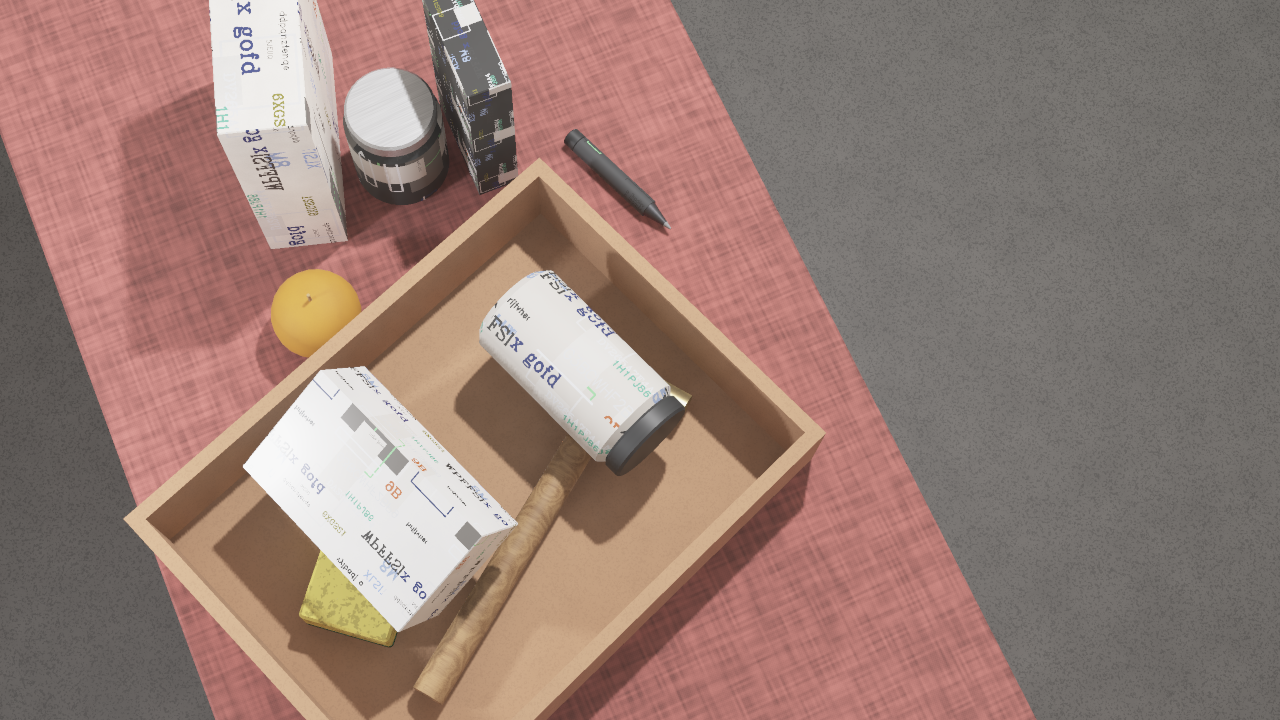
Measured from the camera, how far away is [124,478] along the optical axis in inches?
72.67

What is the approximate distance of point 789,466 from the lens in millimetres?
1177

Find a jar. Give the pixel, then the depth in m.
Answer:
[580, 371], 1.165 m

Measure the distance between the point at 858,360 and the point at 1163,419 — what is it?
0.361m

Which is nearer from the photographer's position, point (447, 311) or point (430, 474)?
point (430, 474)

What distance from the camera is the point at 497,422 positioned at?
1254 mm

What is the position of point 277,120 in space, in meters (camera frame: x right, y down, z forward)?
(-0.243, -0.160, 1.100)

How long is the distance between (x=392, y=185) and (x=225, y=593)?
13.05 inches

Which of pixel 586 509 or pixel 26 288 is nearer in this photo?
pixel 586 509

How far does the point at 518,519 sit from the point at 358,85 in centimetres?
34.4

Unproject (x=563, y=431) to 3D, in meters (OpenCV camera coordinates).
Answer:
(-0.058, 0.055, 1.253)

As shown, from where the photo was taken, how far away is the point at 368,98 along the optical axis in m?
1.223

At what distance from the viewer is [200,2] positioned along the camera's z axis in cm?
135.7

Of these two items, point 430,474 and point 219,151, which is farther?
point 219,151

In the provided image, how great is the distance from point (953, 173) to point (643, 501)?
0.914m

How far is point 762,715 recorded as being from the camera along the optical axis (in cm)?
119.7

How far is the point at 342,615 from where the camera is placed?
1.172m

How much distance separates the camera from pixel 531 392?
1192 millimetres
